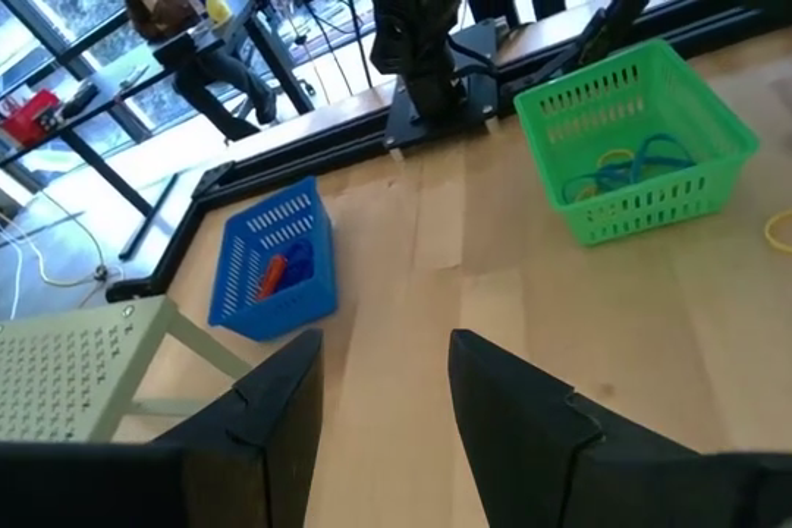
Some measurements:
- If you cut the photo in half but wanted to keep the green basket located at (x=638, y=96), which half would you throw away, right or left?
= left
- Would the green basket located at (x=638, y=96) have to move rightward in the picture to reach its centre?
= no
